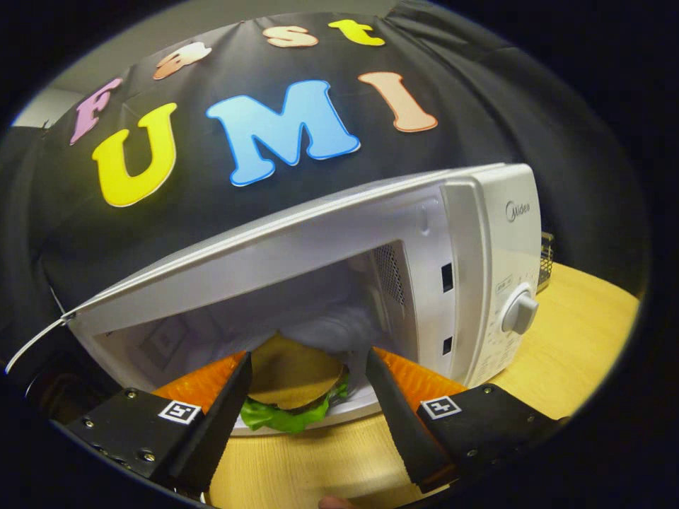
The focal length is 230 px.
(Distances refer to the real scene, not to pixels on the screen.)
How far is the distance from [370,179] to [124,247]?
67.2 cm

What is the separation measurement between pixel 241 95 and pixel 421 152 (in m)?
0.509

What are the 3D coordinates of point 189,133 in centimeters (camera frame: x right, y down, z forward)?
(-36.0, -35.9, 41.4)

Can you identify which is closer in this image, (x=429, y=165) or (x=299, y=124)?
(x=299, y=124)

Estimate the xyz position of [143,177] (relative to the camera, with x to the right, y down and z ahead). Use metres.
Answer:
(-0.485, -0.237, 0.401)

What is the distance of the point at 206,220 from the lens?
0.466 meters

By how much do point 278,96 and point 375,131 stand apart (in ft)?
0.894

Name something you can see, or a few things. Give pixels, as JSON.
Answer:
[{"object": "burger", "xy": [294, 378]}, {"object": "white microwave", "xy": [486, 268]}, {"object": "pale wood-grain table", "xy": [578, 332]}]

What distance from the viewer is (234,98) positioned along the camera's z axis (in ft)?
1.382

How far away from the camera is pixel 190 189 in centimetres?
44.3

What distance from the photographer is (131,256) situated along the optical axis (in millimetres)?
420

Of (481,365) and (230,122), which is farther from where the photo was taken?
(230,122)

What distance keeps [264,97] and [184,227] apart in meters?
0.435

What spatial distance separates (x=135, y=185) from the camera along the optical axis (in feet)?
1.301

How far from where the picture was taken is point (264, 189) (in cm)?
48.8

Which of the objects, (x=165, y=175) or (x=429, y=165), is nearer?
(x=165, y=175)

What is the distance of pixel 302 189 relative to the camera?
1.667 feet

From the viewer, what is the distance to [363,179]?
1.758ft
